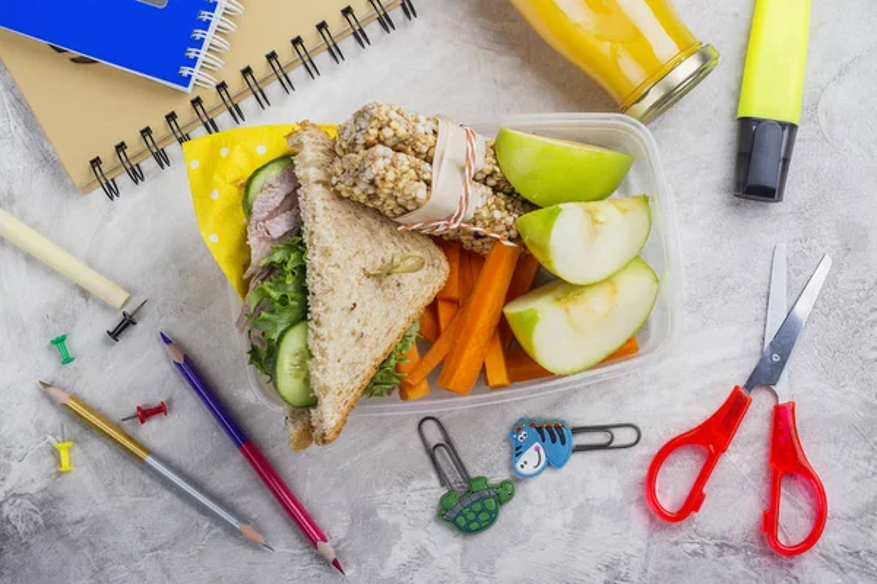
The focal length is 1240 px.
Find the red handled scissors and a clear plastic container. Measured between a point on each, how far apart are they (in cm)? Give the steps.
Red handled scissors: pixel (781, 416), depth ≈ 57.4 cm
Clear plastic container: pixel (655, 254), depth ≈ 56.7 cm
Difference across the image ≈ 9.5 cm
Depth difference = 57.4 - 56.7 = 0.7 cm
Distance = √(difference across the image² + depth difference²) = √(9.5² + 0.7²) = 9.5 cm
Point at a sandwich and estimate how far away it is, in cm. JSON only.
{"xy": [329, 291], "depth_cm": 51.7}
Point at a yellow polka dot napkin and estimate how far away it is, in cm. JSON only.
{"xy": [227, 187], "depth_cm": 55.7}
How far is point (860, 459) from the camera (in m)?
0.582
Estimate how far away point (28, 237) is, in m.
0.584
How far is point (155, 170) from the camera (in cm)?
59.7
